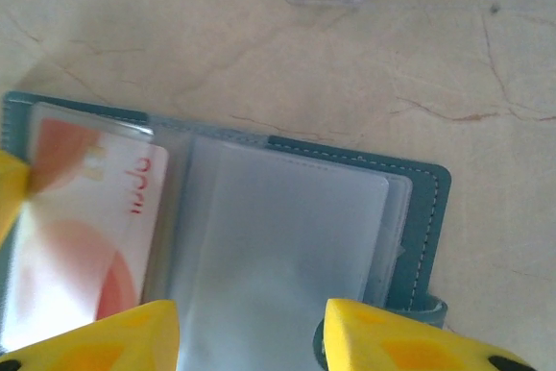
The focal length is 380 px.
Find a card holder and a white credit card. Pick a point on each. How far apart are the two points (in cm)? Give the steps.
Card holder: at (194, 197), depth ≈ 13.3 cm
White credit card: at (85, 229), depth ≈ 13.1 cm
Gap in the image plane ≈ 3.9 cm
Depth gap = 13.3 − 13.1 = 0.2 cm
Total distance = √(gap in the image plane² + depth gap²) = √(3.9² + 0.2²) = 3.9 cm
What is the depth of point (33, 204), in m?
0.136
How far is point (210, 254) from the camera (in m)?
0.132
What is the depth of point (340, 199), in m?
0.123
